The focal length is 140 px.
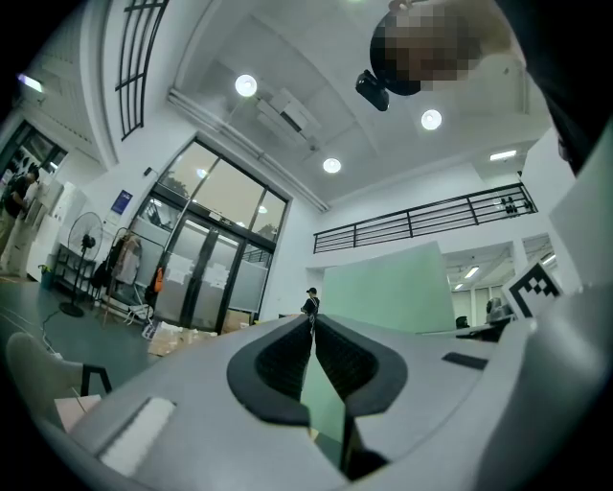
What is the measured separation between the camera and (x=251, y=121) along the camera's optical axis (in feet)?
10.515

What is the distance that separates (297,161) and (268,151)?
41.53 inches

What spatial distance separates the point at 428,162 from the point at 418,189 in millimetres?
915

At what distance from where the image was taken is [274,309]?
339.8 centimetres

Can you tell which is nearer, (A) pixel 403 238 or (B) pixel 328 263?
(A) pixel 403 238

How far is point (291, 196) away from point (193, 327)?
166.68 inches

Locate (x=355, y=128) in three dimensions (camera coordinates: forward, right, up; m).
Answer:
(3.163, 1.285, 3.112)

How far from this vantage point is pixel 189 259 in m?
2.461

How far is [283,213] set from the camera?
4430 millimetres

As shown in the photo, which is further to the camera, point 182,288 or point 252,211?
point 252,211

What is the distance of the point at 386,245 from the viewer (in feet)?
9.756

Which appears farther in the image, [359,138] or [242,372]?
[359,138]

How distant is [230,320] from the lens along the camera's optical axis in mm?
2420

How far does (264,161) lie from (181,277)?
3.449m

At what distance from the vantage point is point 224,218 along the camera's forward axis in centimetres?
306.1

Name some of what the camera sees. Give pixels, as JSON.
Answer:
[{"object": "folder", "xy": [387, 288]}]

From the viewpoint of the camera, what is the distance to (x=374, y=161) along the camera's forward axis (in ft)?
12.777

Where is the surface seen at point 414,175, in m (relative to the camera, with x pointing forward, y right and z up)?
(3.193, 2.885, 1.846)
